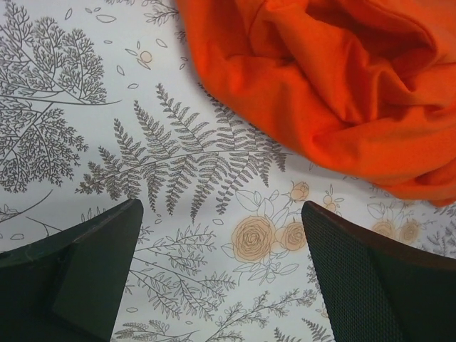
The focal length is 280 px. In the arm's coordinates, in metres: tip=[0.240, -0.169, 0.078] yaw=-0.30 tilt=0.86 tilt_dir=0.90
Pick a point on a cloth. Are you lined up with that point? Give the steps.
Cloth: at (347, 81)
Spot straight below the gripper: (188, 190)
Error right in the image ≈ 0.105 m
Error up in the image ≈ 0.080 m
Image right, in the arm's axes = (cos(yaw), sin(yaw)) = (cos(-0.30), sin(-0.30)) = (0.955, -0.296)
Image up, in the arm's axes = (-sin(yaw), cos(yaw)) = (0.296, 0.955)
Move = error right × image right + error up × image up = 0.105 × (0.955, -0.296) + 0.080 × (0.296, 0.955) = (0.124, 0.045) m
Target = tip + move = (0.240, -0.169) + (0.124, 0.045) = (0.364, -0.124) m
Length of the move = √(0.124² + 0.045²) = 0.132 m
Lined up (within 0.02 m)? 0.132 ≥ 0.02, so no
